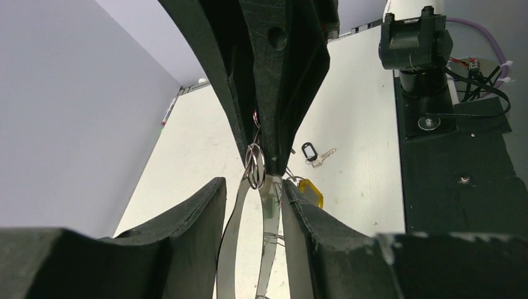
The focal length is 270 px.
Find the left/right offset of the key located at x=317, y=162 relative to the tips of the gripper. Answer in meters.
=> Right: 0.105 m
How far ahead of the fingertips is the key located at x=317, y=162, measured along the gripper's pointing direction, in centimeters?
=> 22.2 cm
